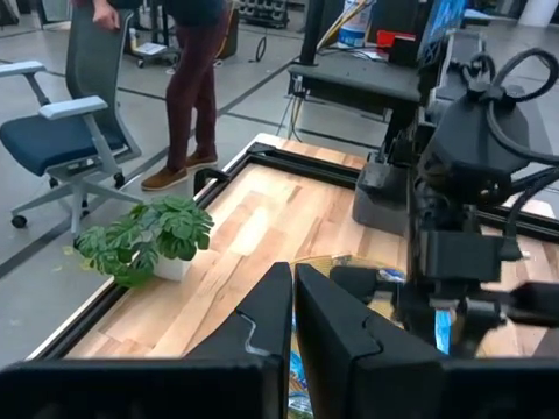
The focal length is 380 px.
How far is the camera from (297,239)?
677mm

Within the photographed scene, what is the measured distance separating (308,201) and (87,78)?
4.122 ft

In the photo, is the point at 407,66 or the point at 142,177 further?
the point at 142,177

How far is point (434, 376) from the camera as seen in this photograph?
0.125ft

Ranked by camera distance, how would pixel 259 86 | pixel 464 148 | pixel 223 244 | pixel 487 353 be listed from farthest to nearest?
pixel 259 86 > pixel 223 244 > pixel 487 353 > pixel 464 148

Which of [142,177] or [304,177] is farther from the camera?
[142,177]

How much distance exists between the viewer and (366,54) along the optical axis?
164.0cm

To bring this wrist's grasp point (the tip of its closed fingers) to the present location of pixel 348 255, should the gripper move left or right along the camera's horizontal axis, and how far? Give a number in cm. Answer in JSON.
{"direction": "right", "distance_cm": 11.2}

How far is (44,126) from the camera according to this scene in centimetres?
156.3

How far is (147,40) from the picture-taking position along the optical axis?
377.3cm

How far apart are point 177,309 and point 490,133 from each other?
458 millimetres

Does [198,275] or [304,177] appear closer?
[198,275]

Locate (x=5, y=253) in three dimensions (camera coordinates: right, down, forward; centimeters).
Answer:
(-125.9, 20.1, 164.6)

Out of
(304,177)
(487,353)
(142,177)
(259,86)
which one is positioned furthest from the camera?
(259,86)

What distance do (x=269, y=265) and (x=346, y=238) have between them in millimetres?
157

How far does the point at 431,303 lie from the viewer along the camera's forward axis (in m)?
0.277

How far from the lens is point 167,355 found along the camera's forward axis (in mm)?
486

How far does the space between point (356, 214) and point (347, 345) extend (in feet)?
2.244

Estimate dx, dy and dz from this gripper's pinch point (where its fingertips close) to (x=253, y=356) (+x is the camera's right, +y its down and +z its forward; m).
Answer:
(-0.008, 0.002, -0.053)

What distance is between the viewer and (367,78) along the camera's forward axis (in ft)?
4.587

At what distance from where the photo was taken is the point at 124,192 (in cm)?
197.9

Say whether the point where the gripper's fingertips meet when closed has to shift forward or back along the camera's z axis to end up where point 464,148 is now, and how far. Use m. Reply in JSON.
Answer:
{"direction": "forward", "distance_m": 0.130}

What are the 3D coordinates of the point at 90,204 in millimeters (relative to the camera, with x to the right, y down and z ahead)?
(-989, -27, 1911)

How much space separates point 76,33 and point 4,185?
108.9 cm

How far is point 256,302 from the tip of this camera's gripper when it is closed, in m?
0.032

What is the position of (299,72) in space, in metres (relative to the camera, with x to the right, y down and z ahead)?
(0.076, -0.524, 1.454)

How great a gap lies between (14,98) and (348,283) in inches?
134.31
